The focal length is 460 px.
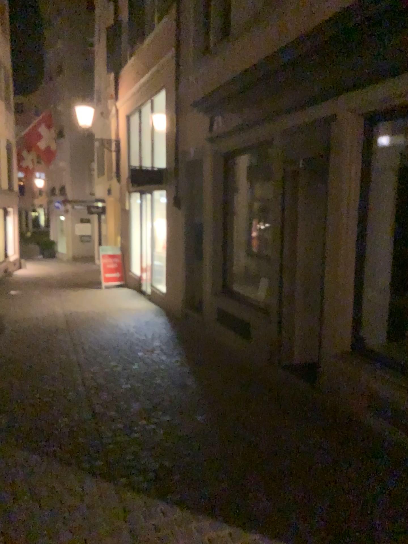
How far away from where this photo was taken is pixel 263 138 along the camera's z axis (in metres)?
4.93

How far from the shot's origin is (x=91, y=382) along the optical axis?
15.5 ft

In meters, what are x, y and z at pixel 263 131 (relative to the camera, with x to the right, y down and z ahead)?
(0.65, -1.44, 4.91)

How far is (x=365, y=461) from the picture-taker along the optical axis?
304cm

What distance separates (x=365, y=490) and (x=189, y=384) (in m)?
2.22

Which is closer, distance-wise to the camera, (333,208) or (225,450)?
(225,450)

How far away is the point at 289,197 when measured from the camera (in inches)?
192

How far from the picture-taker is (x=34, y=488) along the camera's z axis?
280 cm

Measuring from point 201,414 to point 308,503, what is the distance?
1.41 metres

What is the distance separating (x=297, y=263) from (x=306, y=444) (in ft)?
7.04

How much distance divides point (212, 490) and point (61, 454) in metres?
1.16

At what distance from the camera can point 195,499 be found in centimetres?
266

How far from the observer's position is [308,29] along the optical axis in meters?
3.84

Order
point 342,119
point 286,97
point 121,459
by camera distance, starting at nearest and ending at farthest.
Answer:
point 121,459 < point 342,119 < point 286,97

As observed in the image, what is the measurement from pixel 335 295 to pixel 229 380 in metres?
1.46

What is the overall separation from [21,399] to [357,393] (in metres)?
2.96

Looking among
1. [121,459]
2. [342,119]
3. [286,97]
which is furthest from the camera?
[286,97]

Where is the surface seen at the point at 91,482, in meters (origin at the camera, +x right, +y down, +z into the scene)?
(-0.70, 1.36, 2.89)

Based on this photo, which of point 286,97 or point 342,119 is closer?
point 342,119

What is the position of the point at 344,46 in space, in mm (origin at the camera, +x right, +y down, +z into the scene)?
(1130, -1756, 3670)

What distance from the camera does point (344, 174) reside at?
3857mm

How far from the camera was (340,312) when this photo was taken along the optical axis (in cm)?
401
